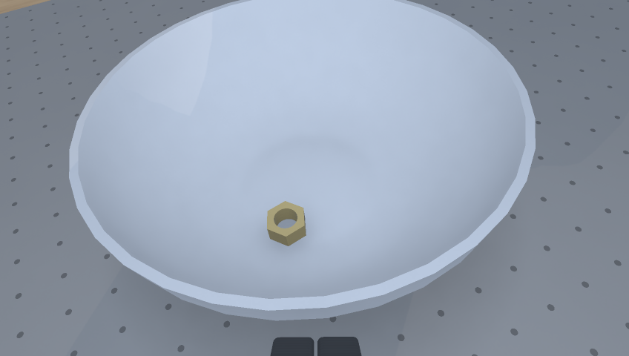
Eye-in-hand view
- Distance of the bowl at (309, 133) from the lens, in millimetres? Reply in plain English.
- The distance between the lens and the bowl at (309, 133) is 216 mm.
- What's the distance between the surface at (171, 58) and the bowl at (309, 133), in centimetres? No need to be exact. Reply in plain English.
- The direct distance between the surface at (171, 58) and the bowl at (309, 133) works out to 8 cm.
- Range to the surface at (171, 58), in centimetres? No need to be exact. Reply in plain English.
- The camera sees the surface at (171, 58) at a depth of 19 cm.
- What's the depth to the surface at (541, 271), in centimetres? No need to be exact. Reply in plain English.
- The z-distance from the camera to the surface at (541, 271) is 16 cm.
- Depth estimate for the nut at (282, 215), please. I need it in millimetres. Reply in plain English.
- Along the camera's viewing axis, the nut at (282, 215) is 178 mm out.
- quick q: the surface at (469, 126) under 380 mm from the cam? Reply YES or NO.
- YES.
